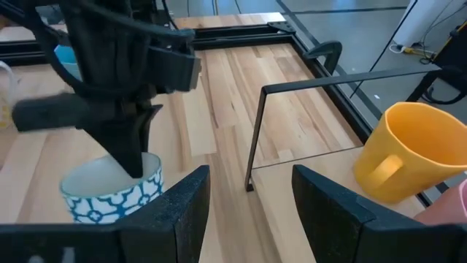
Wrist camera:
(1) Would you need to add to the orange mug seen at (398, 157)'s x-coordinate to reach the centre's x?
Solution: no
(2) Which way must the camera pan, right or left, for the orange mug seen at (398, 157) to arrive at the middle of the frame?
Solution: right
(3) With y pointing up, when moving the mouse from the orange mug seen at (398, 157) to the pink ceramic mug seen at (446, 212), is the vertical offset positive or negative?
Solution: negative
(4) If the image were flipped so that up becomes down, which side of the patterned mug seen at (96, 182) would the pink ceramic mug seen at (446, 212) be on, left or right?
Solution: right
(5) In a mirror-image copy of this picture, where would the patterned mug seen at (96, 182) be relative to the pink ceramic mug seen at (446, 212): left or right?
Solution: right
